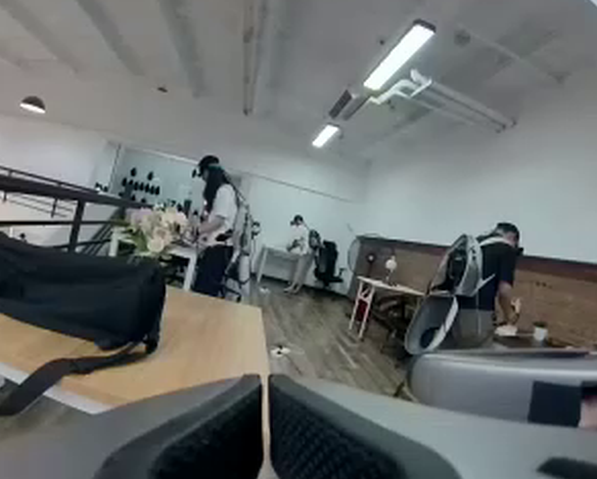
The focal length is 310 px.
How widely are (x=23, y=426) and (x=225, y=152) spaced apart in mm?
5396

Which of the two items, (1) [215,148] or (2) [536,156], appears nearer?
(2) [536,156]

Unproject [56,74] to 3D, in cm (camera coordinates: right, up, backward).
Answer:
(-478.6, 333.0, -457.8)

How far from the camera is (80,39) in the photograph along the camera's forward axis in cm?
393.2

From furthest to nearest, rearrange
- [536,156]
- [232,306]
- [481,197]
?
1. [481,197]
2. [536,156]
3. [232,306]

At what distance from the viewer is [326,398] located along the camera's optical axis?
90 millimetres

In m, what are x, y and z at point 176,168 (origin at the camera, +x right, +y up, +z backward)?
(-2.398, 1.408, -5.704)

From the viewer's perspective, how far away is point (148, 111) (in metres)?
5.30

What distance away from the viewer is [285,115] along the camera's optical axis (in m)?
5.81

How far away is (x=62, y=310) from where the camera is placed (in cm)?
50.9

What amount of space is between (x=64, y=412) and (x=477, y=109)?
401.4 cm

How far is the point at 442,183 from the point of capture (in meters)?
3.95

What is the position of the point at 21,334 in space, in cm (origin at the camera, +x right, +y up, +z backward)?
(-52.3, -19.1, -44.1)

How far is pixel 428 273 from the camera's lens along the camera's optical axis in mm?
3891

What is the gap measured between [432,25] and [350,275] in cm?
453.4

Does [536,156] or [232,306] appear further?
[536,156]

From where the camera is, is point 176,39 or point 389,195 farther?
point 389,195

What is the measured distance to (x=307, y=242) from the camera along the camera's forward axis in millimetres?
5828

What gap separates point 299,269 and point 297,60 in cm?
359.7

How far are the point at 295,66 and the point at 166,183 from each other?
130.79 inches

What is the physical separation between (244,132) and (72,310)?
5.72m

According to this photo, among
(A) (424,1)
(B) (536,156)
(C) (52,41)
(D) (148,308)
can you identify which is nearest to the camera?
(D) (148,308)

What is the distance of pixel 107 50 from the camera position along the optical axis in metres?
4.32
